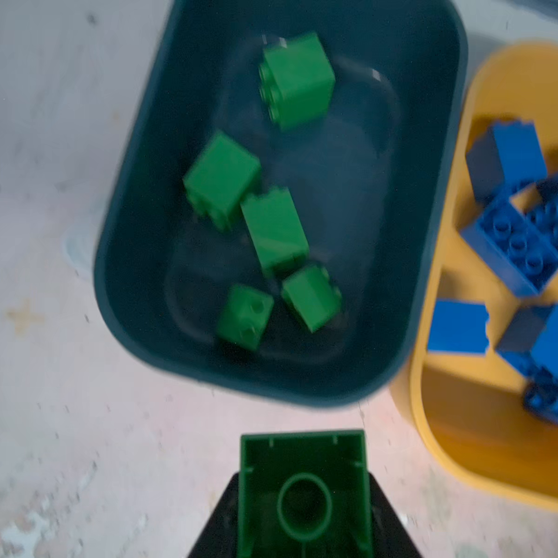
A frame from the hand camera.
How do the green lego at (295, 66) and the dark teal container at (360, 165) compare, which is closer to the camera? the green lego
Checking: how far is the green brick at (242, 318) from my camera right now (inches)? roughly 7.4 in
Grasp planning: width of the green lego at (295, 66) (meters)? roughly 0.050 m
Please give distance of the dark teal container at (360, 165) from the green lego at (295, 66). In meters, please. roughly 0.075 m
